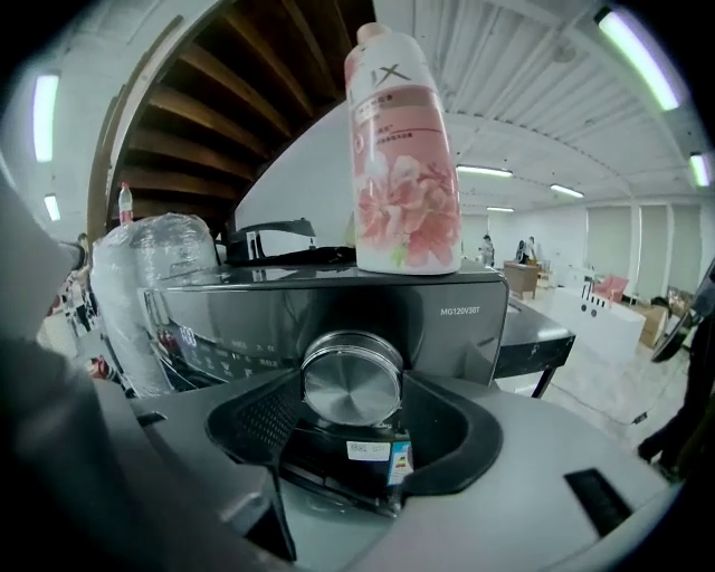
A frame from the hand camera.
Distance of the point at (312,220) relative to the pink flowered bottle seen at (401,156), in millimeters? A rough figure will do.
1540
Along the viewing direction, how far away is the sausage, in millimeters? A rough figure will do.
Not in this picture.
What depth would a depth sensor at the camera report for the point at (391,358), in millimeters? A rough figure will do.
85
